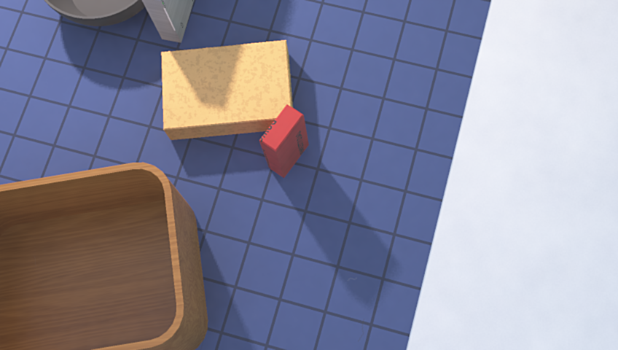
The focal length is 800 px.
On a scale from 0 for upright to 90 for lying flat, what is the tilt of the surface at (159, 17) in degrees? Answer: 0
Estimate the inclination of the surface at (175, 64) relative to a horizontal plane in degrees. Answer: 0
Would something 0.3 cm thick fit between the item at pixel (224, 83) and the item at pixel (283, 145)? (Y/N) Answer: Y.
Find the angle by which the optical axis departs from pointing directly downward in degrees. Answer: 17
